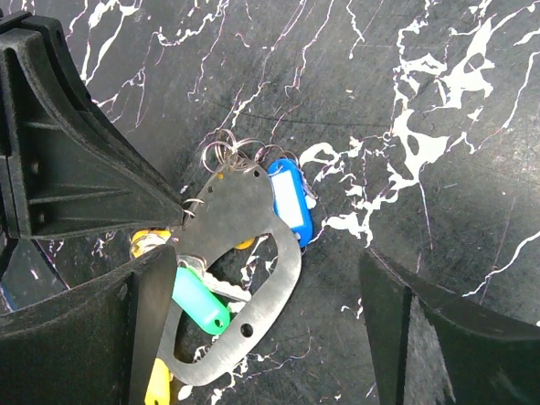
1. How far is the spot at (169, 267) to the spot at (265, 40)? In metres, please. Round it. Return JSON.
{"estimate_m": 0.15}
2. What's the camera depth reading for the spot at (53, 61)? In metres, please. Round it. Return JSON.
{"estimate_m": 0.19}
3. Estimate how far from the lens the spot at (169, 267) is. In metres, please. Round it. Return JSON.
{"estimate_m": 0.14}
